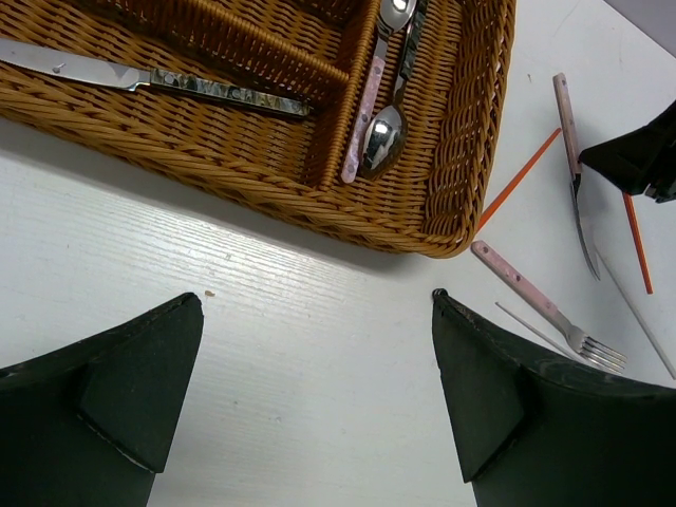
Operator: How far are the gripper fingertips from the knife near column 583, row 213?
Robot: ~426 millimetres.
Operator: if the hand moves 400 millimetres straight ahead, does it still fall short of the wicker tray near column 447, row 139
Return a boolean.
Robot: False
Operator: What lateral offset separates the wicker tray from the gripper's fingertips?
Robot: Right 107 millimetres.
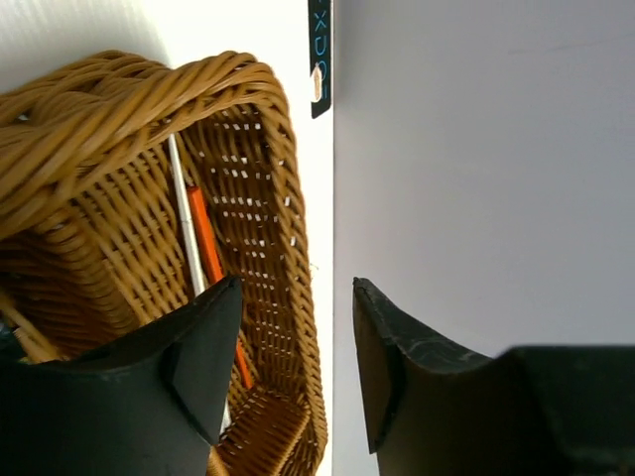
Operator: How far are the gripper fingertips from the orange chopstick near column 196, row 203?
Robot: ~82 millimetres.
